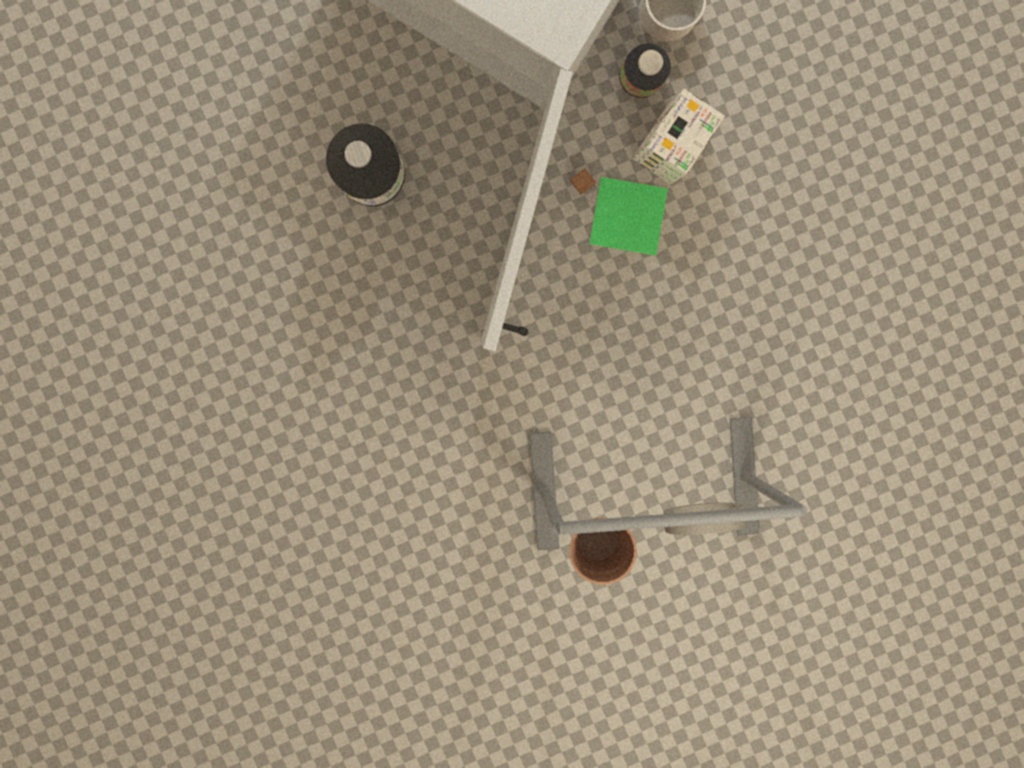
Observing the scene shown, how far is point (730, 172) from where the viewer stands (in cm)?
238.3

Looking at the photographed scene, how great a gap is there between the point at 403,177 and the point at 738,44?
0.489 metres

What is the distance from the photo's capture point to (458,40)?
2.350 metres

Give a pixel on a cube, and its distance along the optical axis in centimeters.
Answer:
(583,181), 235.4 centimeters

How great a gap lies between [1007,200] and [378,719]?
1114mm

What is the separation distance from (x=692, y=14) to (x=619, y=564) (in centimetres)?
78.8

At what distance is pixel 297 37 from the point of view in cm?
236.1

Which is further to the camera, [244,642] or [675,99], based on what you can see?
[244,642]

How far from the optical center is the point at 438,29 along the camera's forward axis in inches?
92.46

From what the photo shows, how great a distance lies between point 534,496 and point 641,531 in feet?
0.510

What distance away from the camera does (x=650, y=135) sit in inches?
89.63

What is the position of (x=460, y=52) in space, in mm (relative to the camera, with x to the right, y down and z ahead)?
(-69, -444, 2350)

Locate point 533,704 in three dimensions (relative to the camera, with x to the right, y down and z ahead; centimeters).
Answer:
(2.9, 44.0, 240.8)

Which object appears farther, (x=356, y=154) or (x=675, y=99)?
(x=675, y=99)

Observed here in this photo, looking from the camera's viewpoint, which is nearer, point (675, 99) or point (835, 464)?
point (675, 99)

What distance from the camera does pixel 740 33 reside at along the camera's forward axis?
93.50 inches

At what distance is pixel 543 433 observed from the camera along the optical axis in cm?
238.1

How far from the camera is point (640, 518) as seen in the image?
1981mm

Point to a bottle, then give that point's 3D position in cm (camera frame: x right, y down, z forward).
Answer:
(365, 164), at (-17.2, -25.8, 206.6)
